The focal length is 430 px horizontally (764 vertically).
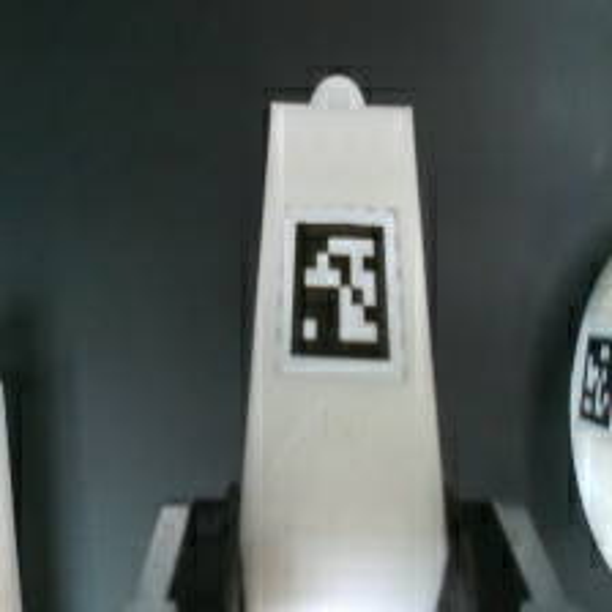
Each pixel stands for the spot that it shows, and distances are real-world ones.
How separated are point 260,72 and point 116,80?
0.215ft

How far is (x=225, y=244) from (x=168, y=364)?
40mm

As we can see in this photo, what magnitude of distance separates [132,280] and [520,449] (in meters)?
0.174

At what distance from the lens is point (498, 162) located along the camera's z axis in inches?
7.29

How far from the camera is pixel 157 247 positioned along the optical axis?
0.193m

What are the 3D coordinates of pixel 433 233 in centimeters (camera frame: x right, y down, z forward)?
(5.3, -1.6, 18.7)

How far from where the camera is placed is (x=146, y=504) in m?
0.193

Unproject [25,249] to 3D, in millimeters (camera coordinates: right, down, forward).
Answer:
(-129, -13, 196)

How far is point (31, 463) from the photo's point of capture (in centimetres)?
19.5

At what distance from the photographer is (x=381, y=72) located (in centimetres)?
18.9

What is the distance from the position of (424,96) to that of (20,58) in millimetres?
183

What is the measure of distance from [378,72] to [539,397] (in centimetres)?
10.4

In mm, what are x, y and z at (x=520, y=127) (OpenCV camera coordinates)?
(89, -42, 185)

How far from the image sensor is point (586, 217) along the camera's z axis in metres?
0.183

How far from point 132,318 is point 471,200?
15.2cm

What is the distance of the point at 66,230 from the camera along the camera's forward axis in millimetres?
195

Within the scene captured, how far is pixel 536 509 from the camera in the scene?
18.4 cm

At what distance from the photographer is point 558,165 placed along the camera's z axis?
7.23 inches
